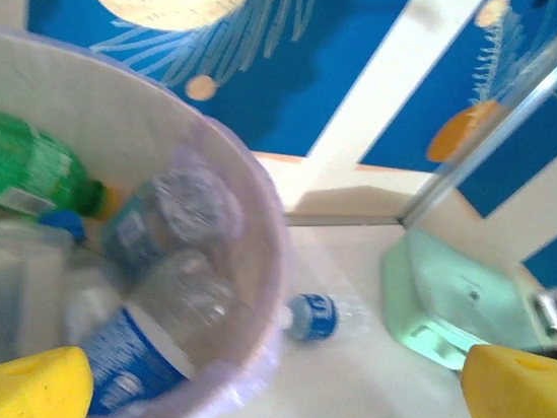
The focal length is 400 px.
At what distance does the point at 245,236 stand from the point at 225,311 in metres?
0.062

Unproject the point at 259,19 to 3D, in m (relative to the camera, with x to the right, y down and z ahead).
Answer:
(-0.022, -0.215, 0.457)

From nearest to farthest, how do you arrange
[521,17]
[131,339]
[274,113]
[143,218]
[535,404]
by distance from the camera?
1. [535,404]
2. [131,339]
3. [143,218]
4. [274,113]
5. [521,17]

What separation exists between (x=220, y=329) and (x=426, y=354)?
1.858 feet

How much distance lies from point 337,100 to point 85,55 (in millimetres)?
405

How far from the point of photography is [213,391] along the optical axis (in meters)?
0.153

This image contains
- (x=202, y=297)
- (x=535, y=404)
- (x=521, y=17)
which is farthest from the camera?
(x=521, y=17)

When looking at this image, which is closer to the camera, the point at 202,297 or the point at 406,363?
the point at 202,297

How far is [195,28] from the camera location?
0.434 metres

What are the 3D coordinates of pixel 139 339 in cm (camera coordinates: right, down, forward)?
(-6.7, 6.3, 18.8)

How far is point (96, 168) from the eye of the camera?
325 millimetres

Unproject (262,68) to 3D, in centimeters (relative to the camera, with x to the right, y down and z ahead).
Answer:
(-2.1, -17.7, 50.7)

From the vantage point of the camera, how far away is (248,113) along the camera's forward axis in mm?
554

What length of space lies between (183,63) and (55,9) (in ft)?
0.446

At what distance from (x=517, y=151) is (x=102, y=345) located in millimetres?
852

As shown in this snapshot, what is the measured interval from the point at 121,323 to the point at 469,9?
0.618 meters

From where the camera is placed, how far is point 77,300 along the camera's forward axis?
0.233 metres

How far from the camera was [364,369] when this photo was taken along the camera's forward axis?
587mm

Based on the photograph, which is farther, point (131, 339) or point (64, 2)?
point (64, 2)

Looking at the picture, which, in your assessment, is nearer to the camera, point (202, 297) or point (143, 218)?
point (202, 297)

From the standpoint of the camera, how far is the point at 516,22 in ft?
2.092

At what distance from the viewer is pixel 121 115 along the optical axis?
29.9 cm

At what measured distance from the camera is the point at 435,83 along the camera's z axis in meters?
0.670
